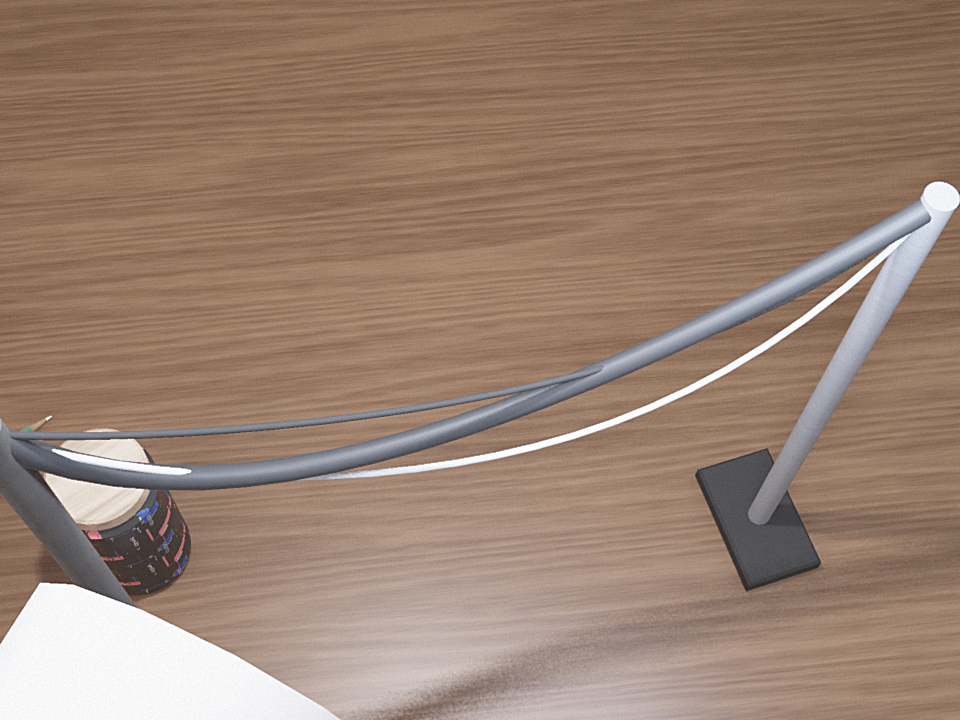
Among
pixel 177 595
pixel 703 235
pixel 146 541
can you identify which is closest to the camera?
pixel 146 541

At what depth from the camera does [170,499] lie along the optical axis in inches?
33.85

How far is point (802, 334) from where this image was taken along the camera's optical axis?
1017 mm

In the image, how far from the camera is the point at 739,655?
2.951ft

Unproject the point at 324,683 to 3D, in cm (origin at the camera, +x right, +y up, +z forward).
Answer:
(-10.5, -21.8, 88.6)

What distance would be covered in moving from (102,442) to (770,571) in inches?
18.00

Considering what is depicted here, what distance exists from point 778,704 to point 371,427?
34.7cm

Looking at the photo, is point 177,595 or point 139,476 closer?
point 139,476

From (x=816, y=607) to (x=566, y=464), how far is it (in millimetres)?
202

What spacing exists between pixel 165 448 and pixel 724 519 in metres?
0.41

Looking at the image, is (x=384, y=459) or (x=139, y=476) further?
(x=384, y=459)

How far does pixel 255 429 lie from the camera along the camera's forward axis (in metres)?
0.56

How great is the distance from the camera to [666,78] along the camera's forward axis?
1.13m

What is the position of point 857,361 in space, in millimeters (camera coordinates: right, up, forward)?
(203, -1, 706)

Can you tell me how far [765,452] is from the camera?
954mm

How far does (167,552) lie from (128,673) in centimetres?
61.9

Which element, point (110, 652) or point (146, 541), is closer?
point (110, 652)

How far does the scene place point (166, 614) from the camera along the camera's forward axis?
35.66 inches

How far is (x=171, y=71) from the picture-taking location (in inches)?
44.33

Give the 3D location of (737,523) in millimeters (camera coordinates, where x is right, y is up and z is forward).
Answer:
(182, -116, 928)

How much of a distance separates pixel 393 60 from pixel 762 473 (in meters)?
0.48

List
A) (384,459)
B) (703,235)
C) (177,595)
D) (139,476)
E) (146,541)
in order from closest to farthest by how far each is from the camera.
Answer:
(139,476)
(384,459)
(146,541)
(177,595)
(703,235)

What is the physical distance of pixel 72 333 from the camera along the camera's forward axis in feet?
3.30
